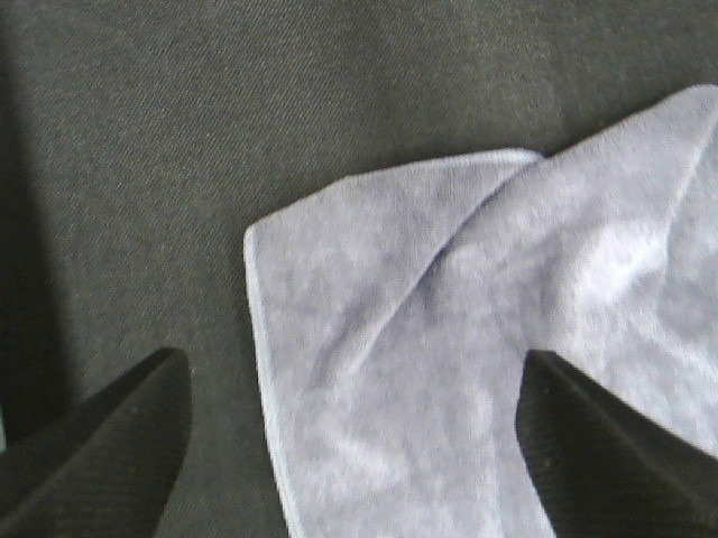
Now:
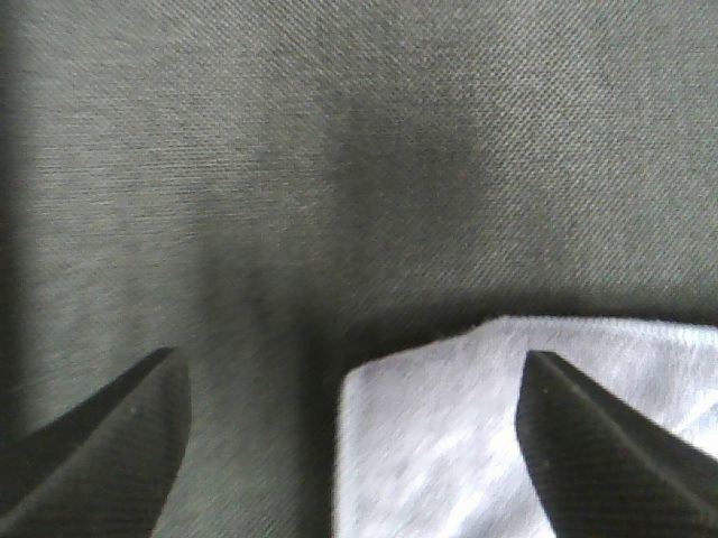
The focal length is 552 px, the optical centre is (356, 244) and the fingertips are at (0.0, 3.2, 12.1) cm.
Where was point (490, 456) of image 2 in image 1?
[351, 263]
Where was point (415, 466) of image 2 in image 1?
[299, 275]
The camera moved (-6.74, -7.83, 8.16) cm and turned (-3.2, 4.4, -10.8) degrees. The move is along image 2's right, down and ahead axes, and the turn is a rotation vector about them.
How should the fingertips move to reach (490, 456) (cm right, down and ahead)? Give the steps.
Same point in image 1: (351, 263)
Lens distortion: small
With the camera's turn undone = (351, 263) rotated by (3.2, -4.4, 10.8) degrees = (308, 227)
Disparity in y = 227 - 456 = -229 px
Pixels from centre = 227 - 244 = -17 px
Depth = (focal length * move down - pixels from centre * move ahead) / disparity = (552 * (-7.83) - (-17) * 8.16) / (-229) = (-4322.16 - (-138.72)) / (-229) = -4183.44 / (-229) = 18.3 cm
Right of the camera = (x - centre x) * depth / focal length = (490 - 356) * 18.3 / 552 = 4.4 cm
Down from the camera = (y - centre y) * depth / focal length = (456 - 244) * 18.3 / 552 = 7.0 cm
Offset = (right, down, depth) - fingertips = (4.4, 7.0, 18.3) - (0.0, 3.2, 12.1) = (4.4, 3.8, 6.2) cm
Between the fingers? no
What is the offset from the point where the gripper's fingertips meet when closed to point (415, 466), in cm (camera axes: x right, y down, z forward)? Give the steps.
Same point in image 1: (299, 275)
Lens distortion: small
With the camera's turn undone = (299, 275) rotated by (3.2, -4.4, 10.8) degrees = (254, 229)
Disparity in y = 229 - 466 = -237 px
Pixels from centre = 229 - 244 = -15 px
Depth = (focal length * move down - pixels from centre * move ahead) / disparity = (552 * (-7.83) - (-15) * 8.16) / (-237) = (-4322.16 - (-122.4)) / (-237) = -4199.76 / (-237) = 17.7 cm
Right of the camera = (x - centre x) * depth / focal length = (415 - 356) * 17.7 / 552 = 1.9 cm
Down from the camera = (y - centre y) * depth / focal length = (466 - 244) * 17.7 / 552 = 7.1 cm
Offset = (right, down, depth) - fingertips = (1.9, 7.1, 17.7) - (0.0, 3.2, 12.1) = (1.9, 3.9, 5.6) cm
Between the fingers? no
